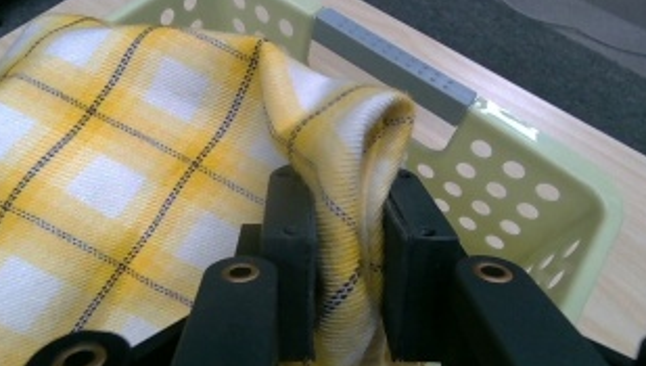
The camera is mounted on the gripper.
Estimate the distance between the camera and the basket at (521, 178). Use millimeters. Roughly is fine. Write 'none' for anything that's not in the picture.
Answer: 187mm
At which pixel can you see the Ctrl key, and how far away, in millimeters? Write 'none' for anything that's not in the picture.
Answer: none
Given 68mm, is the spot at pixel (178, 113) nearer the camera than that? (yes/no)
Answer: No
